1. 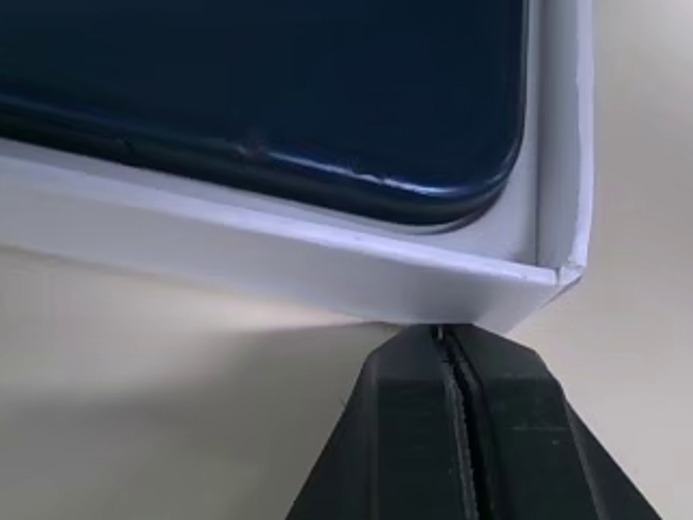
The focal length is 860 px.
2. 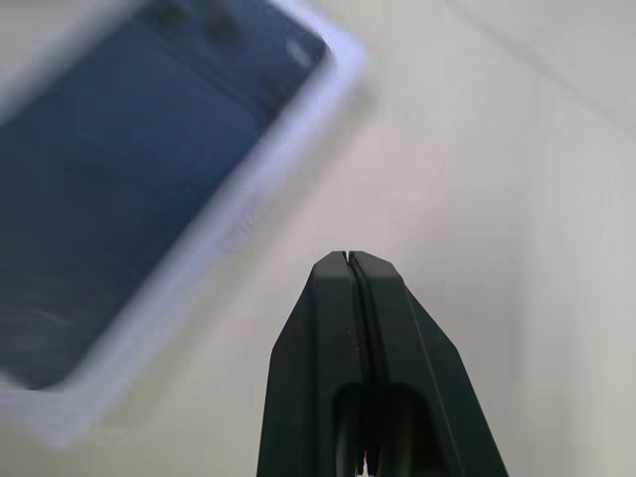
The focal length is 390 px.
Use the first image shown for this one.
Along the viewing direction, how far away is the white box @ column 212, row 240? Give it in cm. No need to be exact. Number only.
9
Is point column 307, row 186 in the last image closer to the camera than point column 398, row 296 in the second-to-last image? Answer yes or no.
No.
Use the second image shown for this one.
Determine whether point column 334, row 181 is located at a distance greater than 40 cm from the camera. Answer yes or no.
No.
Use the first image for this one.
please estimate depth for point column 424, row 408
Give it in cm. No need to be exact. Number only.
7
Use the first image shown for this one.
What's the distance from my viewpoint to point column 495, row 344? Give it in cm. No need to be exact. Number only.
8
